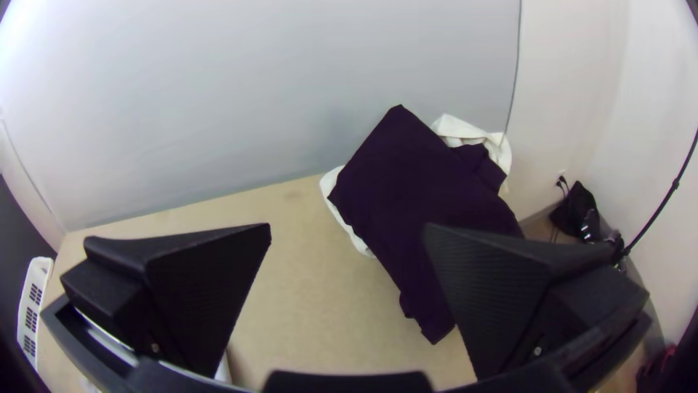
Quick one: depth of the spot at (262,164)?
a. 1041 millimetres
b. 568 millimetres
b
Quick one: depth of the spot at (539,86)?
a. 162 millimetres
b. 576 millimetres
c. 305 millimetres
b
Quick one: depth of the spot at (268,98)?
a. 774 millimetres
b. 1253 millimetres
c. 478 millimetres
c
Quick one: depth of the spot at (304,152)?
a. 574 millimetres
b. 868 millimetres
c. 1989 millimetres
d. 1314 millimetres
a
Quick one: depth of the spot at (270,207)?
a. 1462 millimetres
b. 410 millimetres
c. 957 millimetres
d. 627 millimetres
b
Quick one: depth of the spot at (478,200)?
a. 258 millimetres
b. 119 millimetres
a
